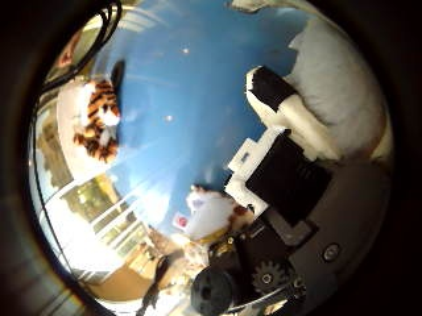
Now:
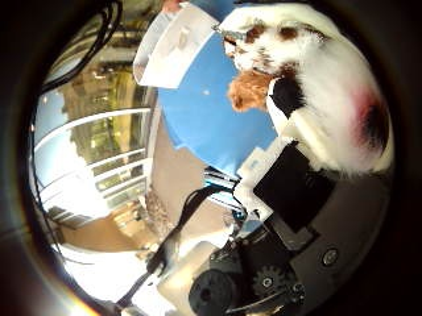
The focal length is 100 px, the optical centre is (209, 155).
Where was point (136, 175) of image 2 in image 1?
[133, 221]
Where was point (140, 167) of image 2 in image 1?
[133, 212]
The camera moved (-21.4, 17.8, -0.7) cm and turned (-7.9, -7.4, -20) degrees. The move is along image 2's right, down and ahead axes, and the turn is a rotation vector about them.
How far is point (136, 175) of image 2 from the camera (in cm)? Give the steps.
Same point in image 1: (133, 221)
Lens distortion: too large to triangulate
Depth ≈ 278.6 cm
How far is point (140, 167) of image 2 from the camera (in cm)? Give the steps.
Same point in image 1: (133, 212)
Lens distortion: too large to triangulate
Depth ≈ 268.0 cm
